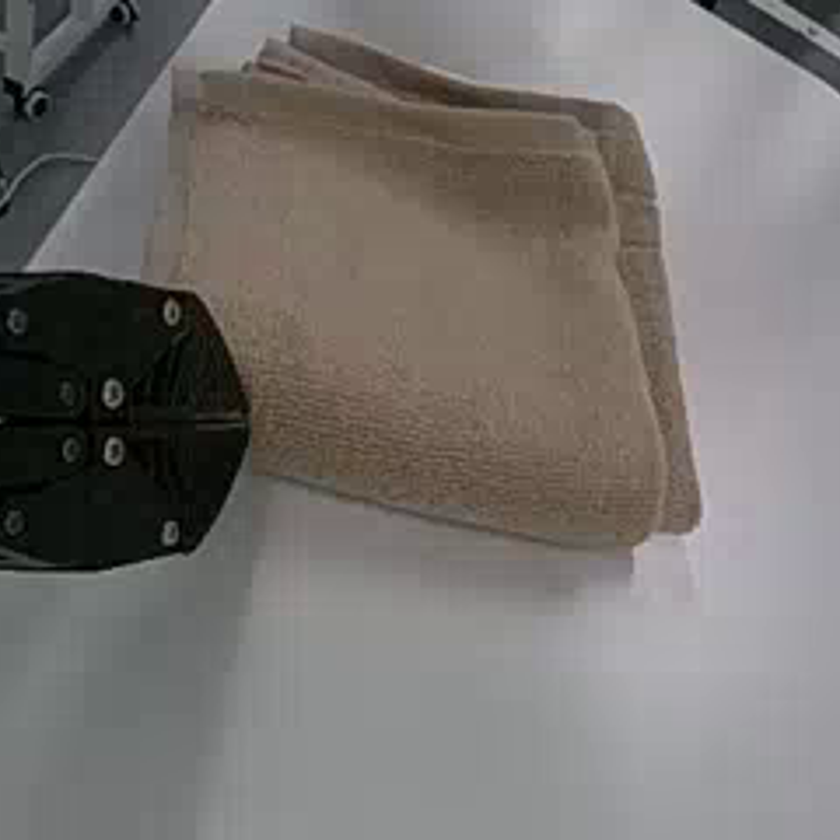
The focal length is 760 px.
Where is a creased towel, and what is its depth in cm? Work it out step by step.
Location: (411, 218)
Endpoints: (155, 228), (672, 336)
Size in pixels = √((672 − 155)² + (336 − 228)²) = 528 px
Physical size ≈ 19.4 cm
Distance from the camera = focal length × physical size ÷ size in pixels = 760 × 19.4 ÷ 528 = 27.9 cm
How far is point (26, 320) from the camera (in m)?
0.133
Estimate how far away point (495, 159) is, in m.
0.296
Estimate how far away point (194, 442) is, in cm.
18.0
